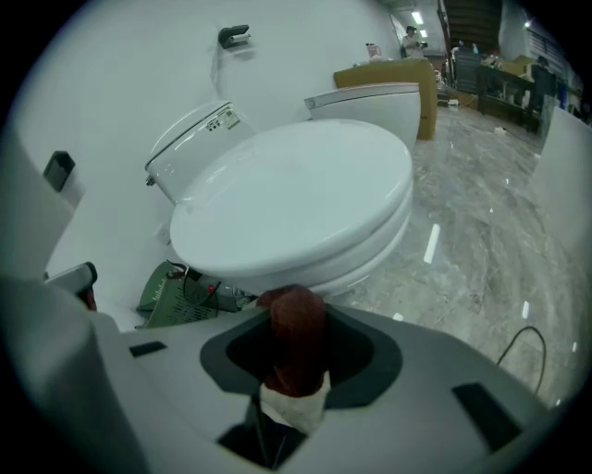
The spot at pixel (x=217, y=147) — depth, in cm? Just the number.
38.4
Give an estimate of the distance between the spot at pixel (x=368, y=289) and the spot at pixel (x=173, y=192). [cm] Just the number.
70.7
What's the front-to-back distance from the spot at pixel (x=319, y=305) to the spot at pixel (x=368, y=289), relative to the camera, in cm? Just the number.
33.5
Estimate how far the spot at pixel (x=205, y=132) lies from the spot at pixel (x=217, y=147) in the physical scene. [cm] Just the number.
6.7
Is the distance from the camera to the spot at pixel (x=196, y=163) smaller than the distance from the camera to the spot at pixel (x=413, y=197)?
Yes
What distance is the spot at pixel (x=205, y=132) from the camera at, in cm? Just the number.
34.5
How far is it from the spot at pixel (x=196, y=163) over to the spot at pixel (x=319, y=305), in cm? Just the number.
52.5
